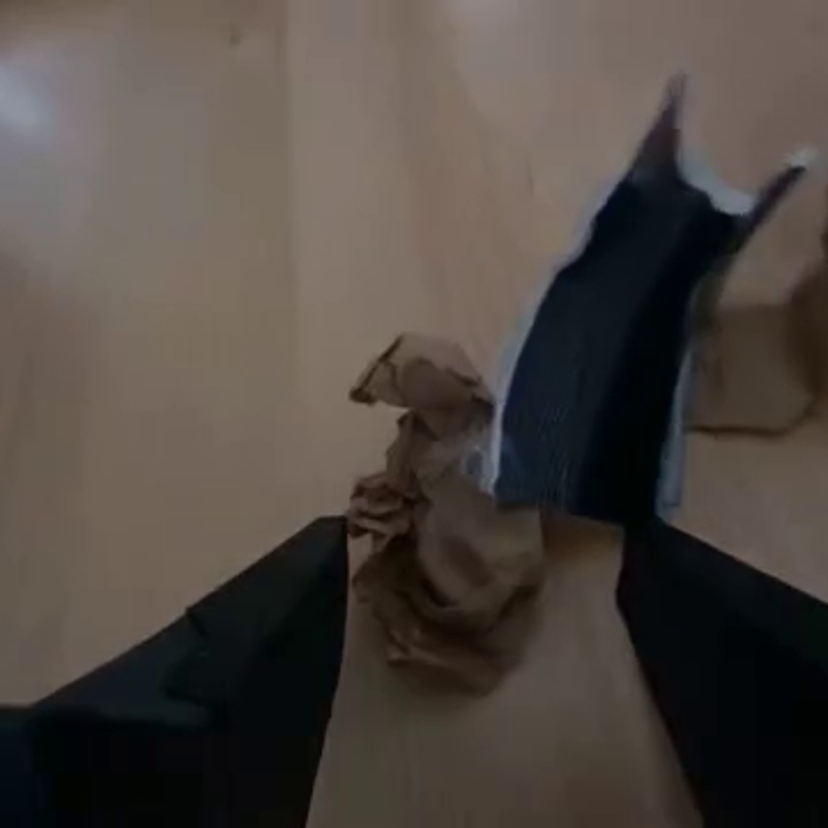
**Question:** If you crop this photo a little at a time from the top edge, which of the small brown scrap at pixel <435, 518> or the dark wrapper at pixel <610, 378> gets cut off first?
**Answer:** The dark wrapper

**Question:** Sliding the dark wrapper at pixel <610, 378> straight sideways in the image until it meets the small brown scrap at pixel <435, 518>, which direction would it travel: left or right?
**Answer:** Left

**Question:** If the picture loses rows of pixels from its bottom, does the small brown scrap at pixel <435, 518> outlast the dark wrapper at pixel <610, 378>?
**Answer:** No

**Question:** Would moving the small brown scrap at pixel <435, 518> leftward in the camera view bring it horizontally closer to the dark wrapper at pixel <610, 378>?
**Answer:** No

